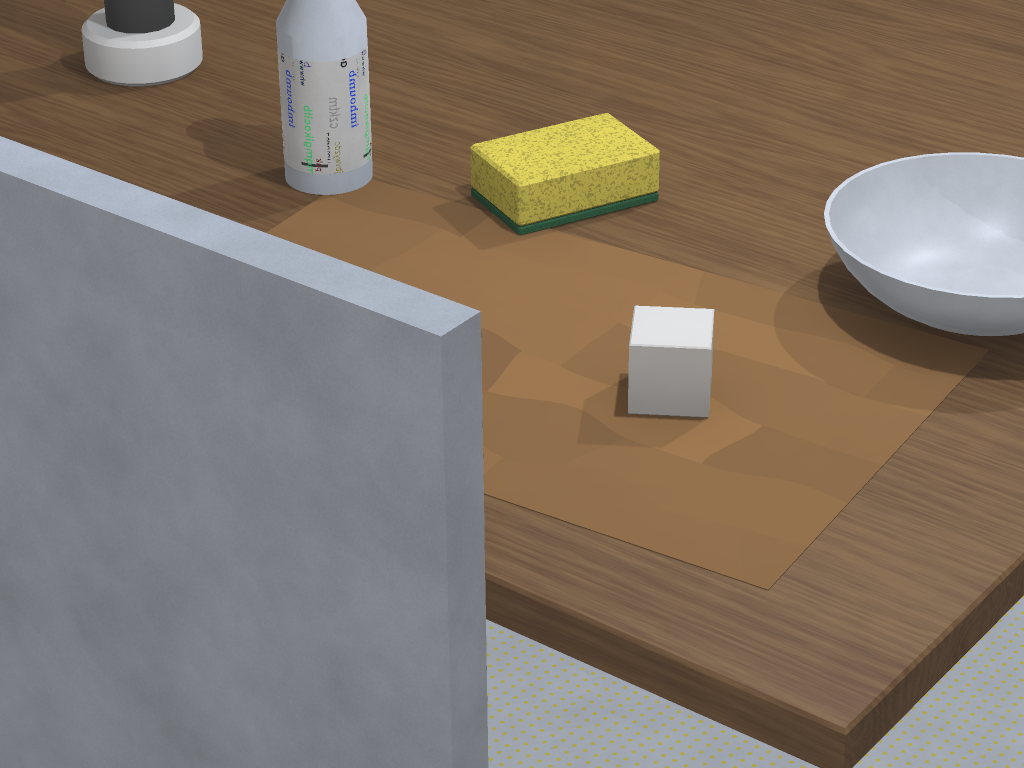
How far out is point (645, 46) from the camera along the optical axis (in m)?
1.860

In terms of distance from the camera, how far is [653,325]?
4.599 ft

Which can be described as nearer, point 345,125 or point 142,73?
point 345,125

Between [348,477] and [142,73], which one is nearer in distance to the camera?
[348,477]

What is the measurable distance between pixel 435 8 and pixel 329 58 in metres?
0.341

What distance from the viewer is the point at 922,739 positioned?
8.566 feet

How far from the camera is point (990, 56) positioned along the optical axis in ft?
6.032

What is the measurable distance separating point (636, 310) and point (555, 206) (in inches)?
7.86

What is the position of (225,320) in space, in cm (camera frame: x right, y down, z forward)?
(-9.5, -2.1, 83.3)

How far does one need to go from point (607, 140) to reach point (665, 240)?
86 millimetres

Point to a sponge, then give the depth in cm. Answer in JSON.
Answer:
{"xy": [564, 173], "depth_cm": 159.1}

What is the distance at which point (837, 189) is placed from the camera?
5.017 ft

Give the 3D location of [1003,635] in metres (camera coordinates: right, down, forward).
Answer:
(0.544, 0.278, 2.766)

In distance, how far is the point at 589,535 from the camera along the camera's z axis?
1.304 meters

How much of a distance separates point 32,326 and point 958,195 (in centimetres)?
81.5

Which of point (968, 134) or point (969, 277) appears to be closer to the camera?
point (969, 277)

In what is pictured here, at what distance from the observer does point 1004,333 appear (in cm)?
145.1

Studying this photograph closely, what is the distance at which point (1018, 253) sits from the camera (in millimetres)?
1553
